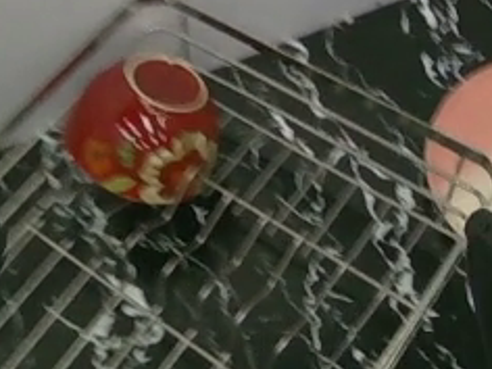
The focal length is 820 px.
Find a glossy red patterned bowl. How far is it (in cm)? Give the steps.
Location: (144, 124)
Opposite edges: (81, 94), (214, 160)
Apparent size = √((214 − 81)² + (160 − 94)²) = 148 px
True size ≈ 10.4 cm
Distance from the camera = focal length × true size ÷ apparent size = 820 × 10.4 ÷ 148 = 57.6 cm
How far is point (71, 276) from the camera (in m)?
0.621
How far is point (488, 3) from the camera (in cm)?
73.1
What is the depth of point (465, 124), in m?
0.653
